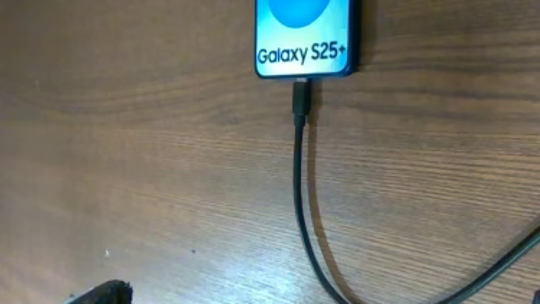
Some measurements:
(1) Need depth of pixel (290, 20) from the camera. Give it in m.
Solution: 0.266 m
(2) camera to pixel (349, 248) distance pls
Give it in m.
Solution: 0.255 m
(3) In this image, which is closer: pixel (438, 211) or pixel (261, 235)?
Solution: pixel (438, 211)
(4) From the camera's point of view, is pixel (75, 107) more than 0.3 m away? Answer yes or no.
Solution: yes
(5) Is pixel (205, 91) more remote from the camera than pixel (477, 162)? Answer yes or no.
Solution: yes
